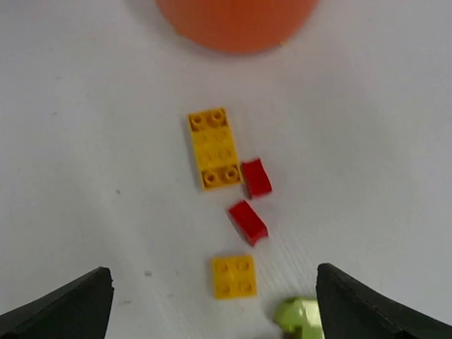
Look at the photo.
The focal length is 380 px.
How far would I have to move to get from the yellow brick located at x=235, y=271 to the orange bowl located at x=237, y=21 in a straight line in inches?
7.3 inches
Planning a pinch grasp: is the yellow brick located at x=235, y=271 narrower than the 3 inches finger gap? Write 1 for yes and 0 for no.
1
